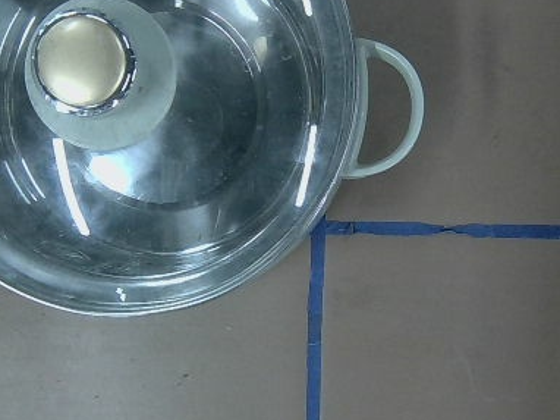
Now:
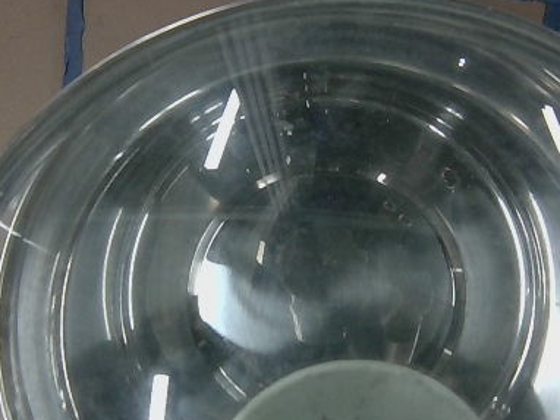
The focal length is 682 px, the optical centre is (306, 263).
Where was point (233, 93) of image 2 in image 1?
out of view
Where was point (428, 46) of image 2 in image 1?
out of view
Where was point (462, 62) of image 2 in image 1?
out of view
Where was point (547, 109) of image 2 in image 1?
out of view
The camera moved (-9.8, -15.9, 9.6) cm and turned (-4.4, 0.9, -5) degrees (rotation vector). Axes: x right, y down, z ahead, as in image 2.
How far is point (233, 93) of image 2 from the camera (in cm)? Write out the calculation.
Same point in image 1: out of view, so can't triangulate
Estimated depth ≈ 19.4 cm
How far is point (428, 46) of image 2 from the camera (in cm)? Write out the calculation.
Same point in image 1: out of view, so can't triangulate
Estimated depth ≈ 18.4 cm
